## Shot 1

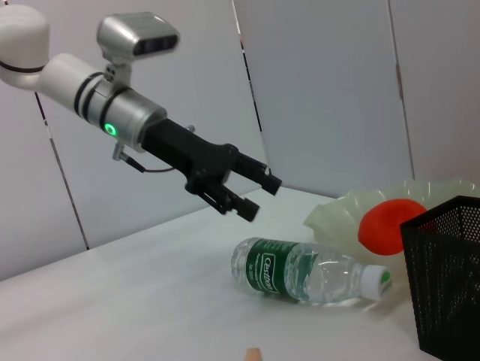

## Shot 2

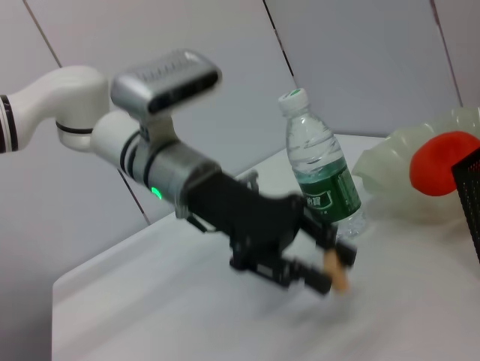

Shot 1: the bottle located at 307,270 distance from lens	45.8 cm
